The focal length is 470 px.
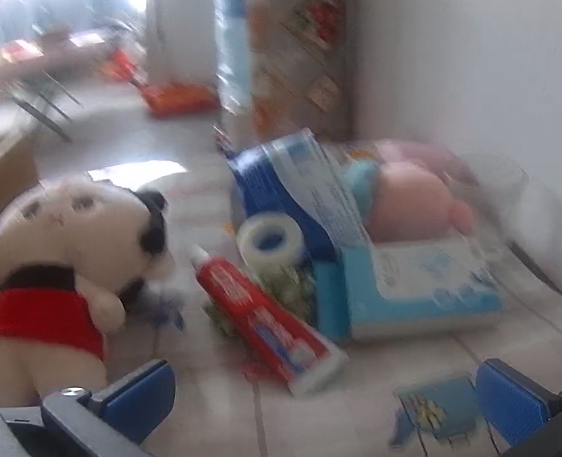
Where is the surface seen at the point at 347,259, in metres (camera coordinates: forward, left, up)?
(0.338, -0.048, -0.022)

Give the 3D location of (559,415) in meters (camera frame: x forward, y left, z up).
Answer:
(0.071, -0.051, -0.035)

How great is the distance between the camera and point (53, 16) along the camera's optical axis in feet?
10.875

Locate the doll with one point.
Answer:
(59, 269)

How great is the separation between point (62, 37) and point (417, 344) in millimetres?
2723

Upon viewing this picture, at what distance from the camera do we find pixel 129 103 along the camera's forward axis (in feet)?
8.957

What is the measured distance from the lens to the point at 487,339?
28.9 cm

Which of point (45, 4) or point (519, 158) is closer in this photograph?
point (519, 158)

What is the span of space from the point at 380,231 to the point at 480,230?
8.8 centimetres

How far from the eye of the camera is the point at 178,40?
249.2 cm

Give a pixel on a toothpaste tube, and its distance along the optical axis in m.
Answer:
[268, 320], 0.303 m

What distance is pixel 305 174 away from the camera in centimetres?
37.6

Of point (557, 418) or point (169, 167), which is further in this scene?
point (169, 167)

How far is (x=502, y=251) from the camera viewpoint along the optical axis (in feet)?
1.298

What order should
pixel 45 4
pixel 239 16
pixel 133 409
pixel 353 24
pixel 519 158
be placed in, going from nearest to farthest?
pixel 133 409 → pixel 519 158 → pixel 353 24 → pixel 239 16 → pixel 45 4

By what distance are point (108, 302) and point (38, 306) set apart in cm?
4.8

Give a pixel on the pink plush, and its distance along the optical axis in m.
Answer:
(413, 200), 0.376 m

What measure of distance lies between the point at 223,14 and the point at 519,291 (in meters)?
1.016

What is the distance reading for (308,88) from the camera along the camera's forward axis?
0.875 m

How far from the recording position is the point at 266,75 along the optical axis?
891 mm
